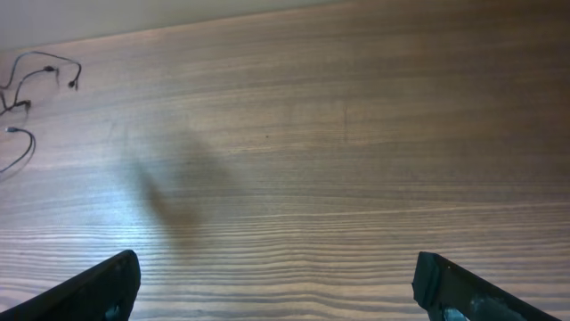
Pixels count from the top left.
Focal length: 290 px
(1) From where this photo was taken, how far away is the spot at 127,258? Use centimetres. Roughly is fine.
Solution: about 9 centimetres
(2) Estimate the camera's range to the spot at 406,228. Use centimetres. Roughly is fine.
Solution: about 43 centimetres
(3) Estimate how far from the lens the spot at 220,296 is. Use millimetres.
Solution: about 427 millimetres
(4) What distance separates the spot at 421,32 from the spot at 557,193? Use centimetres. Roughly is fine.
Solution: about 38 centimetres
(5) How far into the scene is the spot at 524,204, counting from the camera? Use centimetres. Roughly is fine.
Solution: about 42 centimetres
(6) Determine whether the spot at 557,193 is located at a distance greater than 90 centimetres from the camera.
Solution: no
